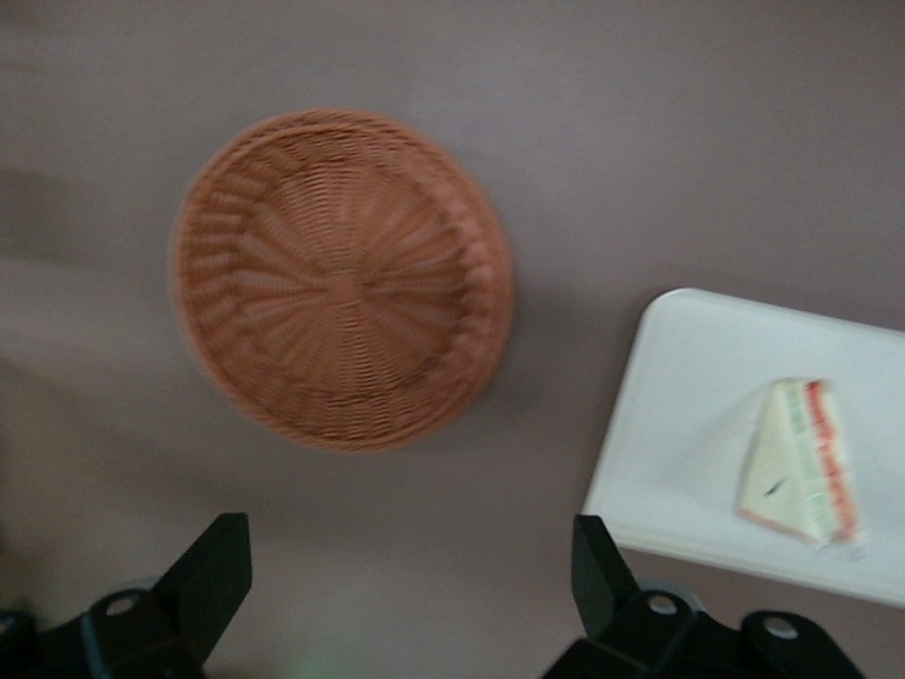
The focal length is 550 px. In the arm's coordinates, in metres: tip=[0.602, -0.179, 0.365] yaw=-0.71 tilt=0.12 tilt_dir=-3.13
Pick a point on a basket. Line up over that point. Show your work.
Basket: at (344, 269)
Where the gripper would land: (473, 315)
Offset right in the picture ≈ -0.119 m
Offset up in the picture ≈ 0.039 m
Picture right, in the arm's axes = (cos(yaw), sin(yaw)) = (cos(-0.71), sin(-0.71)) = (0.758, -0.652)
Picture up, in the arm's axes = (-sin(yaw), cos(yaw)) = (0.652, 0.758)
Move = offset right * picture right + offset up * picture up = -0.119 * (0.758, -0.652) + 0.039 * (0.652, 0.758) = (-0.065, 0.107) m
Target = tip + move = (0.602, -0.179) + (-0.065, 0.107) = (0.537, -0.072) m
Length of the move = sqrt((-0.065)^2 + 0.107^2) = 0.125 m
Lined up already (within 0.02 m)? 0.125 >= 0.02, so no
